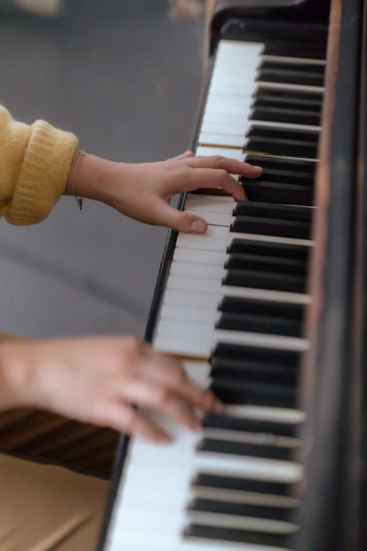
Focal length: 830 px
How long would the worn white key seen at [210, 338] be if I held it up to a ruler? Roughly is fine.

~137 millimetres

Tell me the width of the worn white key seen at [210, 338] in the real world. Roughly is fine.

~26 millimetres

Give your best guess for how wide the black piano key seen at [235, 535] is. Roughly is fine.

~9 millimetres

Find which of the worn white key seen at [210, 338] and the ribbed sweater cuff seen at [41, 174] lies farther from the camera.

the ribbed sweater cuff

